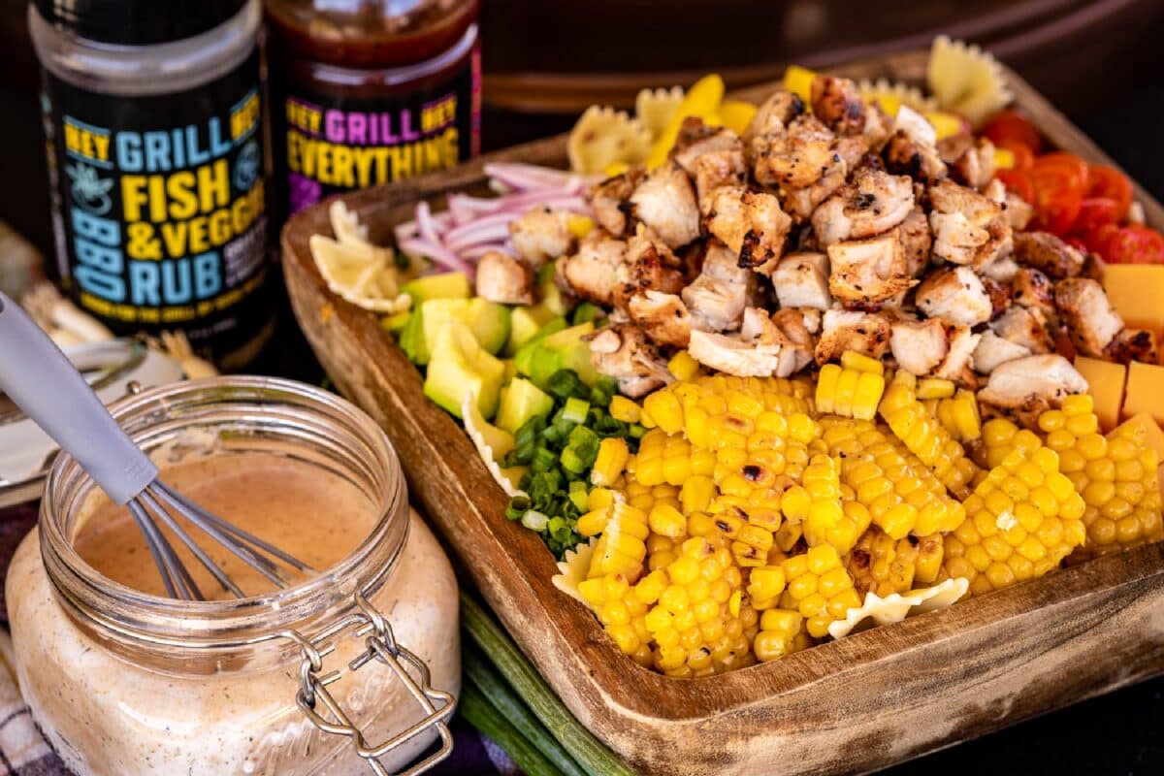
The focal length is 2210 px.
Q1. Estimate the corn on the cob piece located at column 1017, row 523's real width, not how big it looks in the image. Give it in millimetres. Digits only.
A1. 31

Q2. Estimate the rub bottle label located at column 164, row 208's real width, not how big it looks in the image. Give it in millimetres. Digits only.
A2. 88

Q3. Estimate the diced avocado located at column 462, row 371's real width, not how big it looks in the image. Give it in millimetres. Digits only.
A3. 23

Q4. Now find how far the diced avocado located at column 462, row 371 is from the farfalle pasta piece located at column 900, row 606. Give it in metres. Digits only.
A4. 0.149

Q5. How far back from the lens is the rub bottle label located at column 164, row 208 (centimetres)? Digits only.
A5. 71.7

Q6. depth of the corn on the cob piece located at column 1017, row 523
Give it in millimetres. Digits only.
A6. 620

